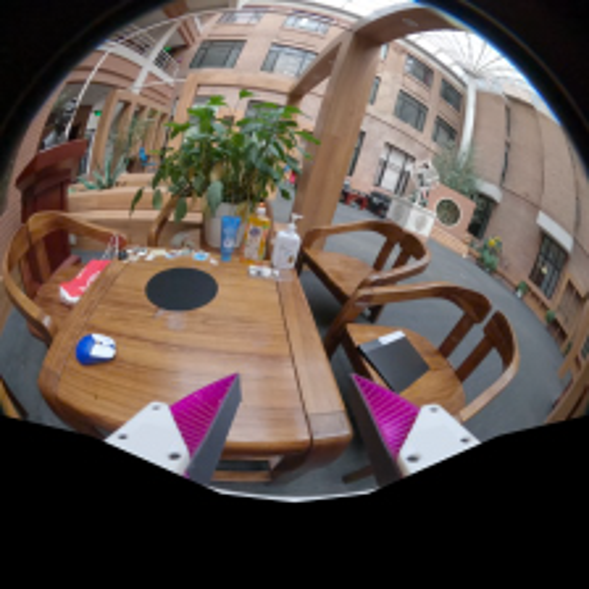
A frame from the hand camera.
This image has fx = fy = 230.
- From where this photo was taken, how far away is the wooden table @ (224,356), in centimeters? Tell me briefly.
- Seen from the camera, the wooden table @ (224,356) lies at a depth of 44.7 cm.
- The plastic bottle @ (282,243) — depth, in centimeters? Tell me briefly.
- From where the picture was taken, the plastic bottle @ (282,243) is about 77.6 cm away.
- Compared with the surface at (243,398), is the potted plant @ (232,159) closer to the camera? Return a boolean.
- false
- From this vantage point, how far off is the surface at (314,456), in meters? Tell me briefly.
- Along the camera's viewing axis, the surface at (314,456) is 0.347 m out.
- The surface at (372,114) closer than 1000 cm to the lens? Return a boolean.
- true
